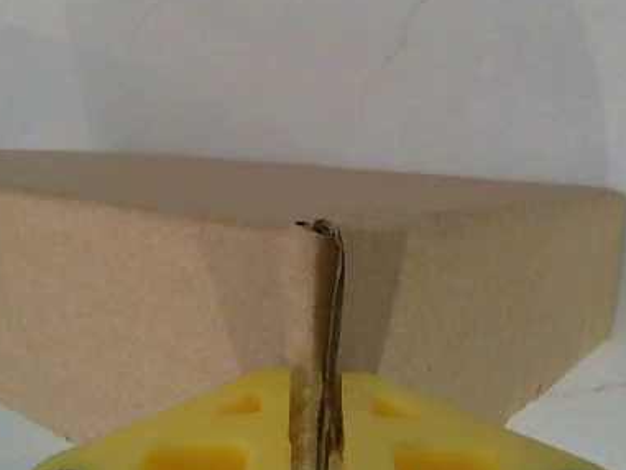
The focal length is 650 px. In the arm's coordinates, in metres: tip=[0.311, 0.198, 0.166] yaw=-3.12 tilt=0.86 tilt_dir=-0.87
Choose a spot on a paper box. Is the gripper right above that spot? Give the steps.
Paper box: pixel (38, 275)
Where the gripper would land: (451, 372)
Offset right in the picture: about -0.070 m
Offset up in the picture: about 0.019 m
Picture right, in the arm's axes = (cos(yaw), sin(yaw)) = (cos(-3.12), sin(-3.12)) = (-1.000, -0.022)
Picture up, in the arm's axes = (-sin(yaw), cos(yaw)) = (0.022, -1.000)
Move = offset right * picture right + offset up * picture up = -0.070 * (-1.000, -0.022) + 0.019 * (0.022, -1.000) = (0.070, -0.017) m
Goal = tip + move = (0.311, 0.198) + (0.070, -0.017) = (0.381, 0.181) m
Distance to move = sqrt(0.070^2 + (-0.017)^2) = 0.072 m
Lined up (within 0.02 m)? 0.072 >= 0.02, so no
